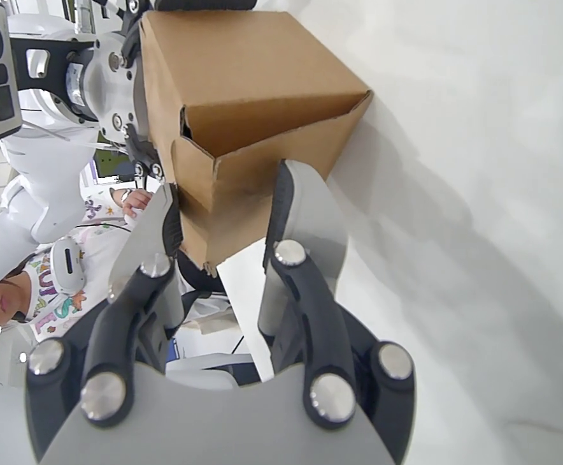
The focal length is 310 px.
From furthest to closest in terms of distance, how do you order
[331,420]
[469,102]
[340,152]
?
1. [340,152]
2. [469,102]
3. [331,420]

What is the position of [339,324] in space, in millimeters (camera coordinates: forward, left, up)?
(74, -13, -20)

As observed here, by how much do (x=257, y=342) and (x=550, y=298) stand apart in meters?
0.315

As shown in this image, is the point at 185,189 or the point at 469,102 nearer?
the point at 469,102

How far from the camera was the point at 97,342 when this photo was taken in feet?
0.208

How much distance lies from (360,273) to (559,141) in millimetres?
101

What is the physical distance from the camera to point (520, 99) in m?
0.080

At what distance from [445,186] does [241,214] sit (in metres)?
0.073

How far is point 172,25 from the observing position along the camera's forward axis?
11.7 centimetres

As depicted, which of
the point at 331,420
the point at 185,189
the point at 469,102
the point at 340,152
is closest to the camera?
the point at 331,420

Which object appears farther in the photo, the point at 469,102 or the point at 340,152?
the point at 340,152

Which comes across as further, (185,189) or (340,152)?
(340,152)

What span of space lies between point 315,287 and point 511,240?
6.1 cm

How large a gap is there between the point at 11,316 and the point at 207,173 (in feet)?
3.128

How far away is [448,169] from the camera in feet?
0.344

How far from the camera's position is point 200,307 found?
2.878ft

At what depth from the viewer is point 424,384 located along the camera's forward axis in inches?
5.69

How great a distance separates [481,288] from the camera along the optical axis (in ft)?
0.355

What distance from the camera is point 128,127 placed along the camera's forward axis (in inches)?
6.56

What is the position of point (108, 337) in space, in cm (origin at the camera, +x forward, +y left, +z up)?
(6.4, 3.7, -2.3)

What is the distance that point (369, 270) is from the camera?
156mm

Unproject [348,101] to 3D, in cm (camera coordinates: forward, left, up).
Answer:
(11.9, -2.7, 5.2)

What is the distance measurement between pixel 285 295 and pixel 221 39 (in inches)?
4.30
